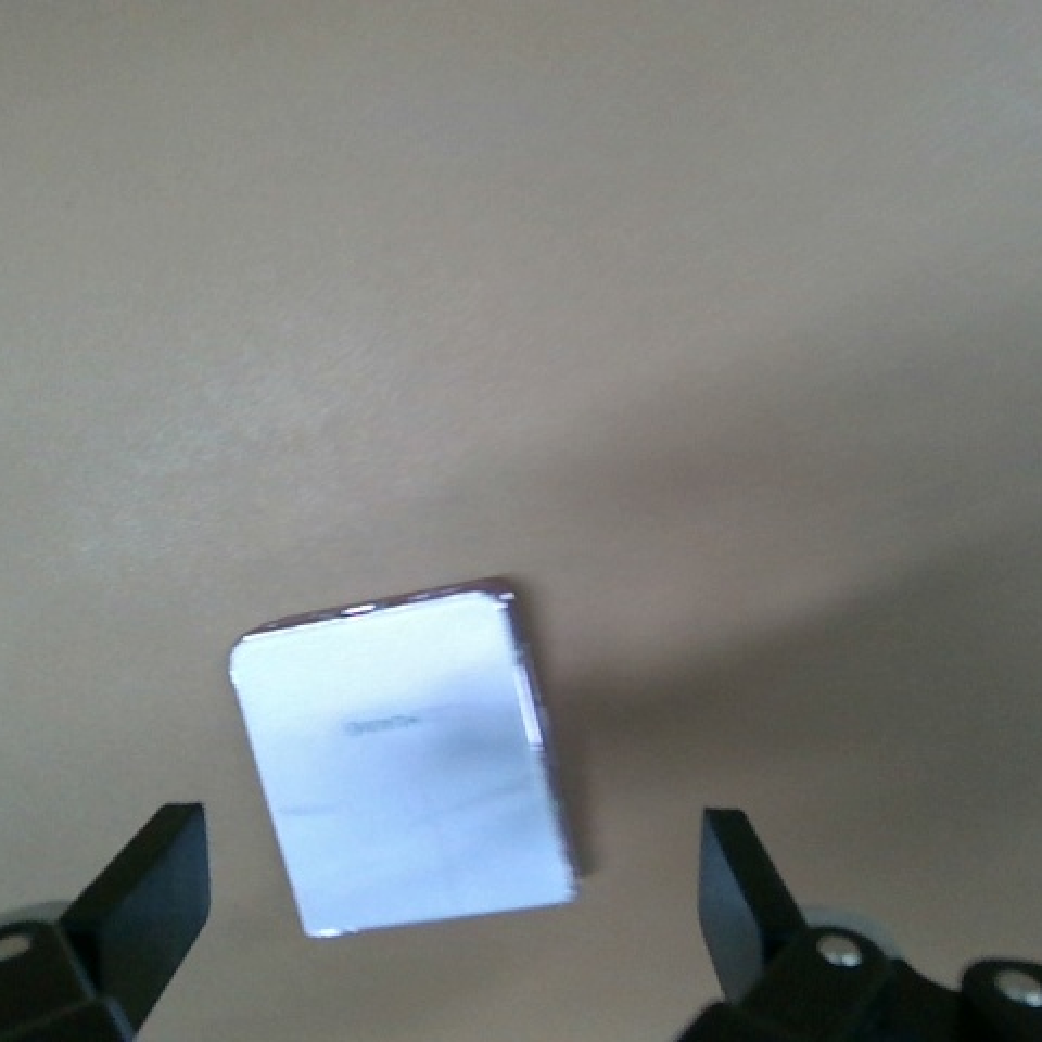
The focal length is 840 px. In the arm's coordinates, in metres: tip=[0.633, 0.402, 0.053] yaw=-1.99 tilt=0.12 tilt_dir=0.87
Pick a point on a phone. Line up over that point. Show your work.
Phone: at (407, 760)
Spot straight below the gripper: (492, 749)
Offset right in the image ≈ -0.022 m
Offset up in the image ≈ -0.003 m
Image right, in the arm's axes = (cos(yaw), sin(yaw)) = (cos(-1.99), sin(-1.99)) = (-0.407, -0.913)
Image up, in the arm's axes = (-sin(yaw), cos(yaw)) = (0.913, -0.407)
Move = offset right × image right + offset up × image up = -0.022 × (-0.407, -0.913) + (-0.003) × (0.913, -0.407) = (0.006, 0.021) m
Target = tip + move = (0.633, 0.402) + (0.006, 0.021) = (0.639, 0.423) m
Distance to move = √(0.006² + 0.021²) = 0.022 m
Lined up before moving (within 0.02 m)? 0.022 ≥ 0.02, so no
